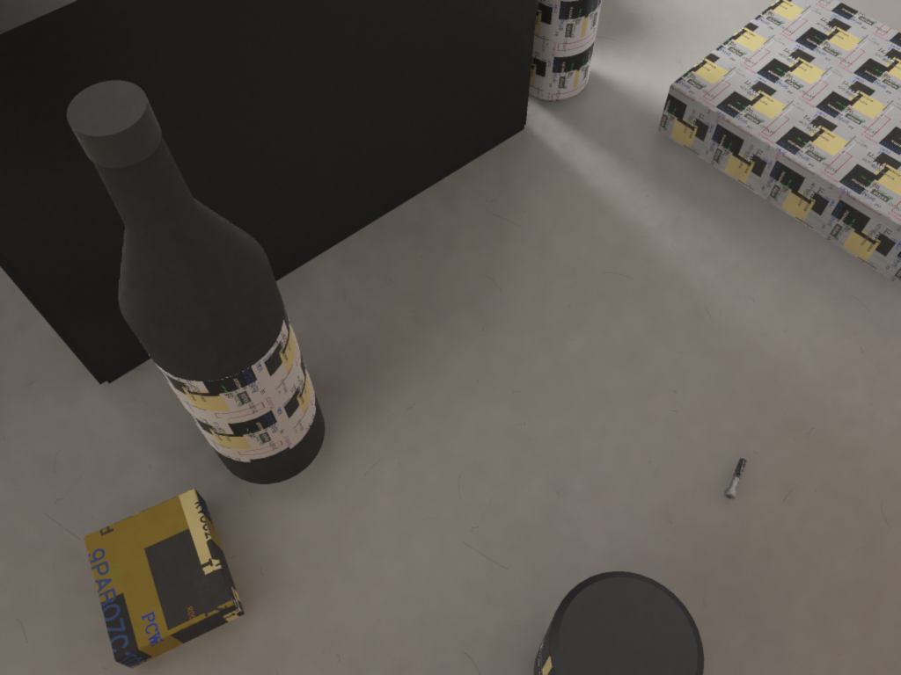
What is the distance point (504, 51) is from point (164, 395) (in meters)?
0.365

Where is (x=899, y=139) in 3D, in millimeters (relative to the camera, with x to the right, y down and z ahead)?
(353, -156, 624)

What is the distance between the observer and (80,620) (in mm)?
495

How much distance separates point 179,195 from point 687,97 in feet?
1.527

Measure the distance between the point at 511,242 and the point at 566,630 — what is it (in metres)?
0.340

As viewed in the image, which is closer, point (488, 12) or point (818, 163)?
point (488, 12)

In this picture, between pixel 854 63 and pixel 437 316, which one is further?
pixel 854 63

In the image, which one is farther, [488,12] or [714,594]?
[488,12]

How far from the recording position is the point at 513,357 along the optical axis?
58.9 centimetres

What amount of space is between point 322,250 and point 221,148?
154 mm

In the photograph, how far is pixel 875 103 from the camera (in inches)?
25.40

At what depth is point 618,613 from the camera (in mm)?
387

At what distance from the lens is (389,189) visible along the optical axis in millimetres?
640

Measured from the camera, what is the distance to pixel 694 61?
2.467 feet

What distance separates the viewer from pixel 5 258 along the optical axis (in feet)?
1.491

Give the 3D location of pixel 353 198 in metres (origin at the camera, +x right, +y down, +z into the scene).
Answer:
(-0.076, -0.109, 0.618)

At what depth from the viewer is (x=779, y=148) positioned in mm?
621
